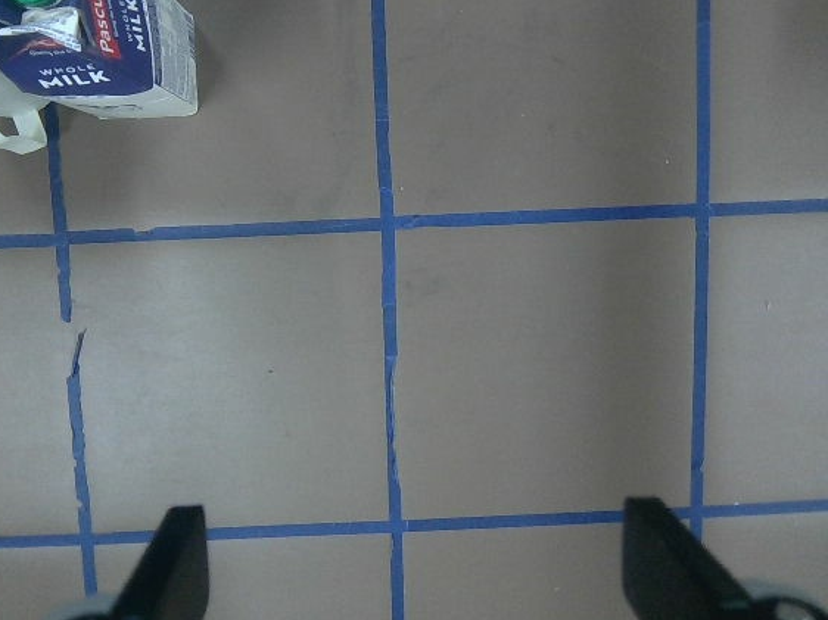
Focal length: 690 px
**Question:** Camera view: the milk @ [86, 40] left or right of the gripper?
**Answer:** Left, that's it.

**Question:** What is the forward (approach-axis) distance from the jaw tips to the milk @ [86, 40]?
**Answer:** About 17.6 cm along the axis.

